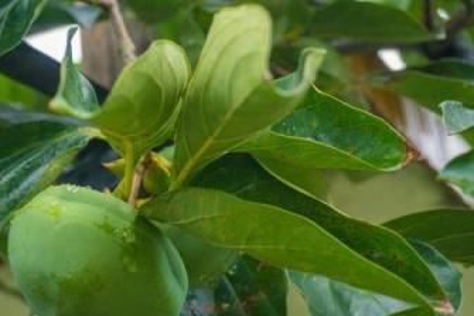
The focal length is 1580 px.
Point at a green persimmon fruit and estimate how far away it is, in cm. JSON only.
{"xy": [95, 267], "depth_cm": 50.6}
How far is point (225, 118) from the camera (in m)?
0.494
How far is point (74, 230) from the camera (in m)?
0.511
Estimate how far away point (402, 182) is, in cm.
98.7
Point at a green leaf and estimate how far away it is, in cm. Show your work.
Position in the image: (296, 231)
Edges: (160, 197), (443, 291)
Size in the image = √((443 - 160)² + (291 - 197)²) = 298 px
Actual size ≈ 9.8 cm
Distance from the camera = focal length × actual size / size in the image = 1580 × 9.8 / 298 = 52.0 cm
